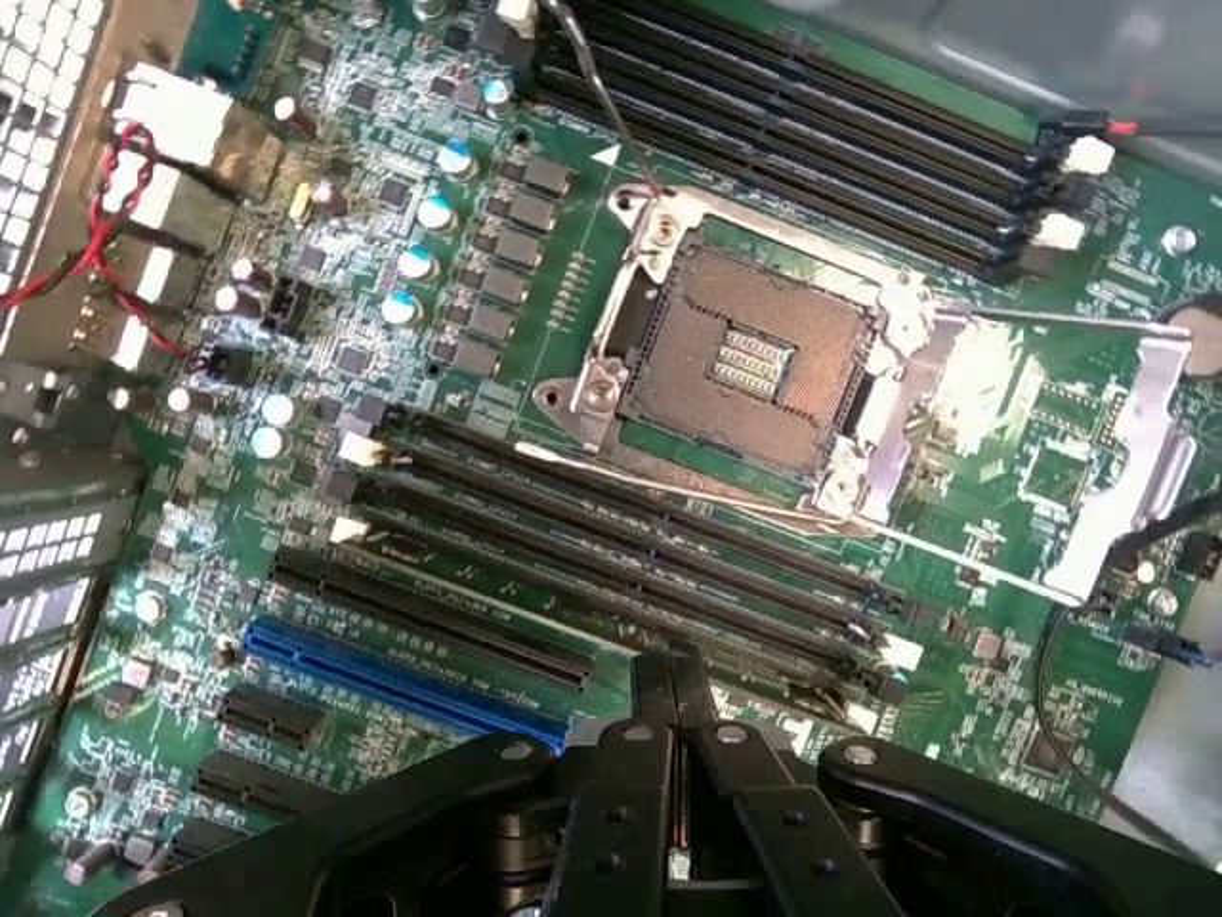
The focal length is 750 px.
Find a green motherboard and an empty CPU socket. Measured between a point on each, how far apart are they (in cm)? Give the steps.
Green motherboard: at (384, 287), depth ≈ 20.2 cm
Empty CPU socket: at (755, 352), depth ≈ 20.4 cm
Difference across the image ≈ 10.2 cm
Depth difference = 20.4 - 20.2 = 0.2 cm
Distance = sqrt(difference across the image^2 + depth difference^2) = sqrt(10.2^2 + 0.2^2) = 10.2 cm
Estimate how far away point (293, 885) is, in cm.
7.4
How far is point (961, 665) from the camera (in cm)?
20.9
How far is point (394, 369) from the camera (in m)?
0.203
